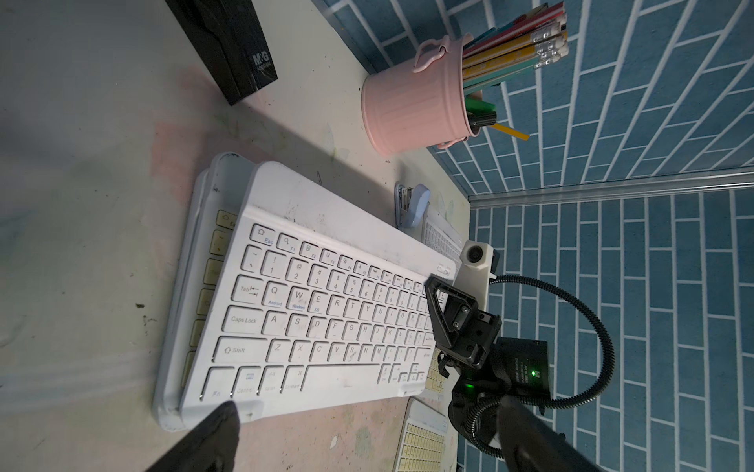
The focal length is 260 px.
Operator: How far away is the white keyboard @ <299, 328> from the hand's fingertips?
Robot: About 3.8 in
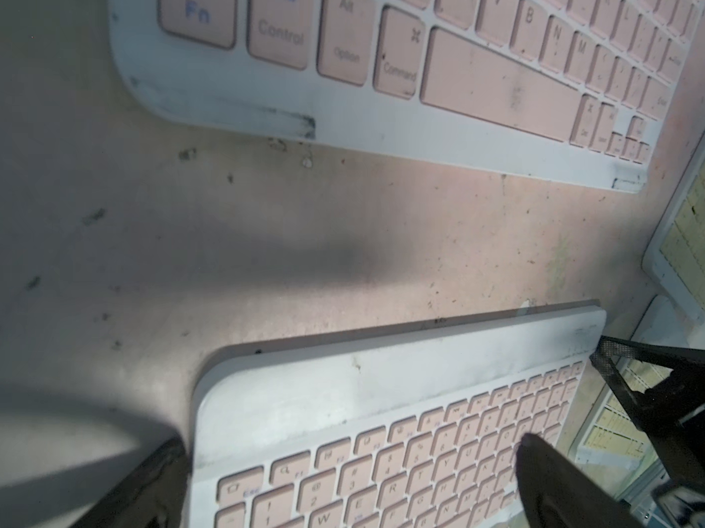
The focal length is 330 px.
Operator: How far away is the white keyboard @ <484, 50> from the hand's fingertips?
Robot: About 4.5 in
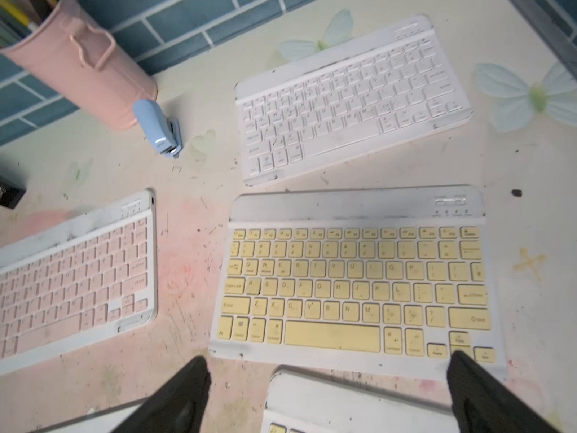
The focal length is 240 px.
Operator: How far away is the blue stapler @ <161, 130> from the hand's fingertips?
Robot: About 12.4 in
